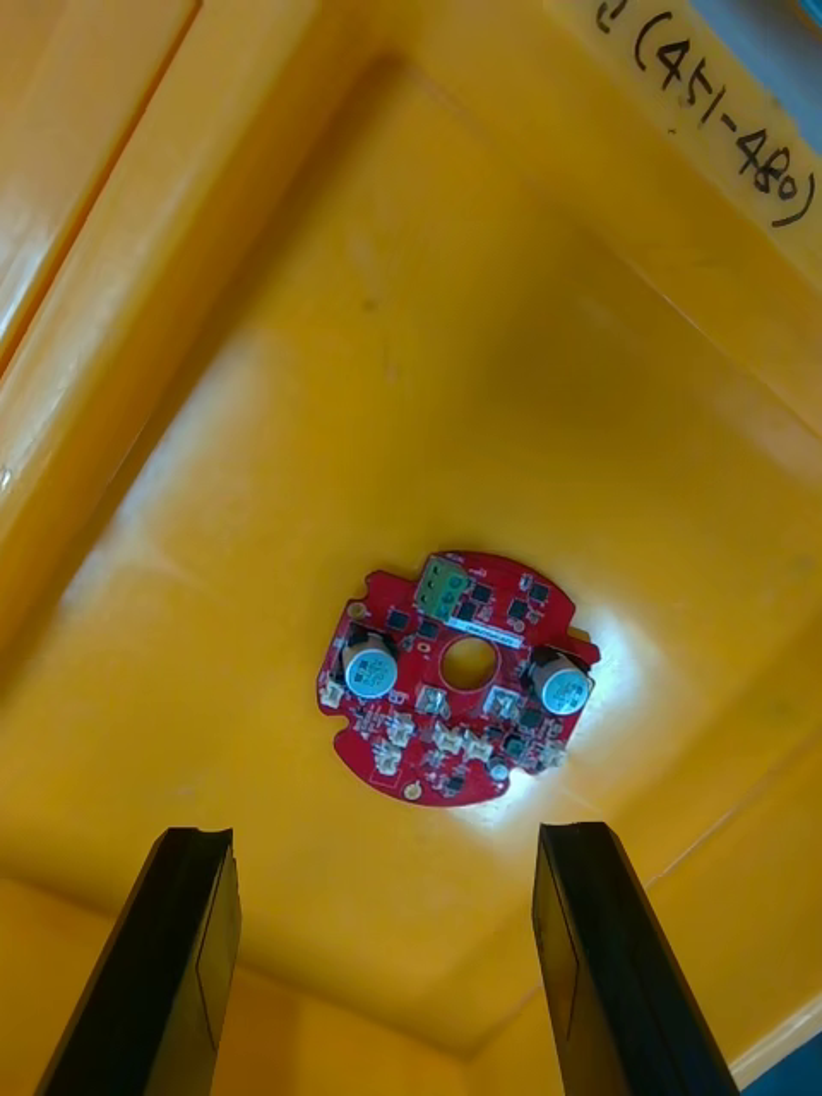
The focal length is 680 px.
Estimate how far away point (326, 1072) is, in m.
0.271
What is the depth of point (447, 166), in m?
0.175
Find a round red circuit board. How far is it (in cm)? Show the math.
Location: (458, 679)
Endpoints: (406, 800), (503, 559)
Apparent size = sqrt((503 - 406)^2 + (800 - 559)^2) = 260 px
Physical size: about 9.0 cm
Distance from the camera = focal length * physical size / apparent size = 680 * 9.0 / 260 = 23.5 cm
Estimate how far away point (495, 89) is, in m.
0.150
